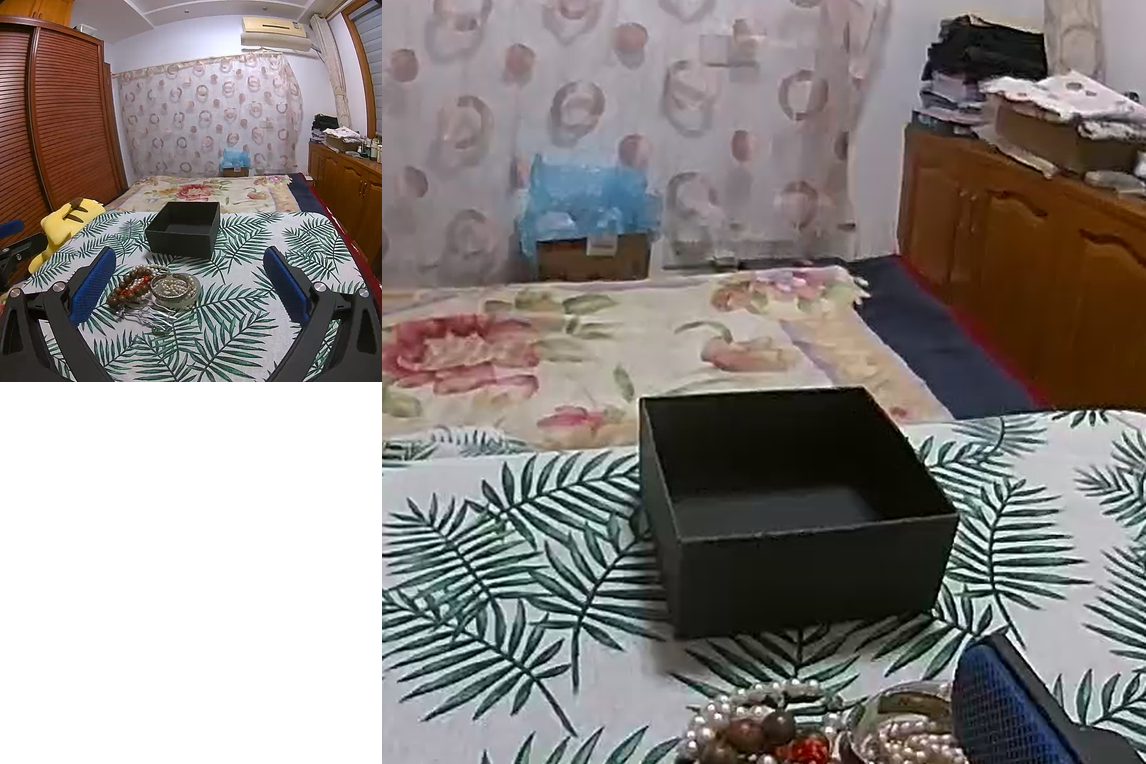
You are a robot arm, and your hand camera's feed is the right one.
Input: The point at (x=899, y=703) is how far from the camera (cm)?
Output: 30.7 cm
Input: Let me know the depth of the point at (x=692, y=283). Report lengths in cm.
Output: 156.4 cm
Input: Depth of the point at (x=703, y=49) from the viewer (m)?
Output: 2.134 m
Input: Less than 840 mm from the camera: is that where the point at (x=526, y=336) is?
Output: no
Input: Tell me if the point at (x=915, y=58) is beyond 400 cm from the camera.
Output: no
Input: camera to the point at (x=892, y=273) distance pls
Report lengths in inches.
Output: 66.9 in
